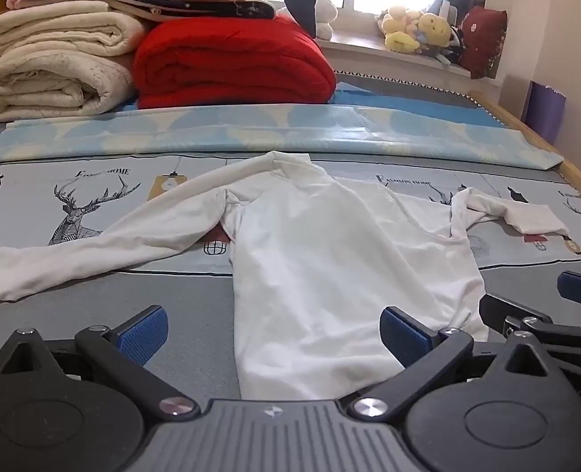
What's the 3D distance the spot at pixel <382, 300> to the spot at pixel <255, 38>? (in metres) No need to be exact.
about 0.72m
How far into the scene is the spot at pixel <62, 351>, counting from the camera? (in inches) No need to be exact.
about 3in
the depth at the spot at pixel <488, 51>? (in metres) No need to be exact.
about 1.20m
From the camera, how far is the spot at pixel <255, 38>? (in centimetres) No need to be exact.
about 75cm
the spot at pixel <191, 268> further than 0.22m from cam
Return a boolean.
true
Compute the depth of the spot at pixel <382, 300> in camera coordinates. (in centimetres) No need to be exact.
about 38cm
